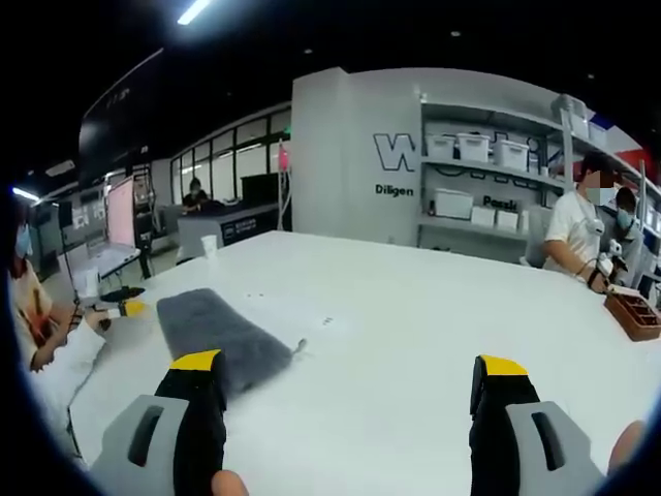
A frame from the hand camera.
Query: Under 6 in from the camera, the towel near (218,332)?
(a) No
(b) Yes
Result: a
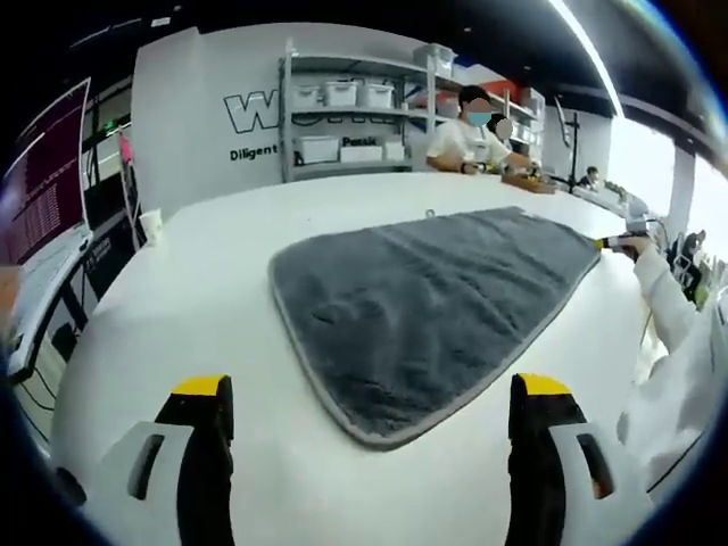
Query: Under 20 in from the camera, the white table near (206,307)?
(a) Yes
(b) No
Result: a
